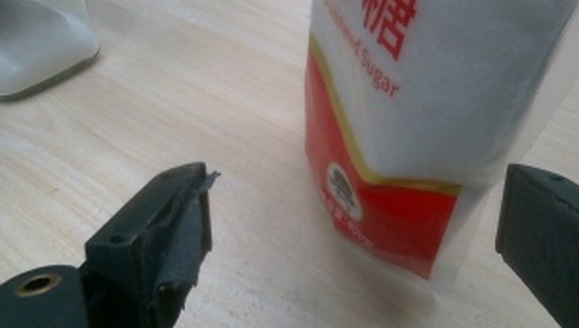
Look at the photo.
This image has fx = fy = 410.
The spot at pixel <538, 243> sits 82 mm from the camera.
The distance between the lens and the spot at pixel <294, 178> is 202 mm.
A straight line from the spot at pixel <294, 178> to the spot at pixel <79, 233> would be 96 mm long.
Between the spot at pixel <111, 140> and the spot at pixel <166, 54>, the one lying at greater depth is the spot at pixel <166, 54>.
